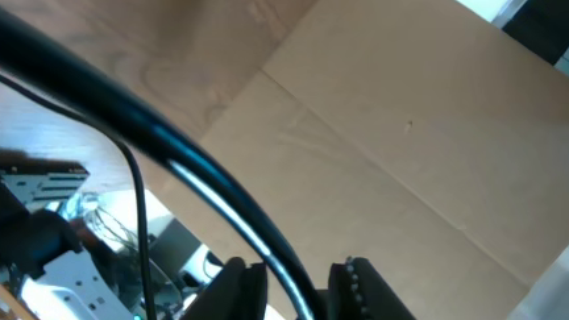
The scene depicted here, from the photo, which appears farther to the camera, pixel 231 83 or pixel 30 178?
pixel 231 83

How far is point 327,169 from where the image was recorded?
3.253 feet

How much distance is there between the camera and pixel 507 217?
89.5 cm

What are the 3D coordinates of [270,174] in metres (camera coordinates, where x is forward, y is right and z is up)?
(1.018, -0.032, -0.033)

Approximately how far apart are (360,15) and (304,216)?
494mm

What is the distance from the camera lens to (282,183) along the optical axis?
3.317ft

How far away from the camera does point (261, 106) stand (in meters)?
1.036

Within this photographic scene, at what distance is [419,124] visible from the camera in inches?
37.39

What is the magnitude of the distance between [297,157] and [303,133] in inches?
2.28

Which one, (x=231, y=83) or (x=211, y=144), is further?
(x=211, y=144)

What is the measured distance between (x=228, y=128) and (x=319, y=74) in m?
0.256

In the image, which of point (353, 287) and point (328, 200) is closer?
point (353, 287)

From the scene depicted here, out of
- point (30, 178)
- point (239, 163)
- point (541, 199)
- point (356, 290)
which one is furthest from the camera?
point (239, 163)

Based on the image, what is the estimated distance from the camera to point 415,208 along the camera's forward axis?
3.086 feet

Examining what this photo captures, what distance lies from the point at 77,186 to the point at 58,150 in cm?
8.6

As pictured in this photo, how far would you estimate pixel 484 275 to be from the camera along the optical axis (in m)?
0.896

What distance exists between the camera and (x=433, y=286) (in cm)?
91.8

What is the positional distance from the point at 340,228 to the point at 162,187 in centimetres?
44.8

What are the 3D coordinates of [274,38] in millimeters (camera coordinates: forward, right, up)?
(976, -23, 281)

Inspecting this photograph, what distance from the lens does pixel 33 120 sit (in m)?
0.550

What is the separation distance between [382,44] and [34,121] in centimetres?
73.0

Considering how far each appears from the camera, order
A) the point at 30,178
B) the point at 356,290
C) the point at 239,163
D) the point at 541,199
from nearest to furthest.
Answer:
1. the point at 356,290
2. the point at 30,178
3. the point at 541,199
4. the point at 239,163

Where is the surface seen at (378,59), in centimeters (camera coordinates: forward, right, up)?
(98.0, 22.0, 23.4)
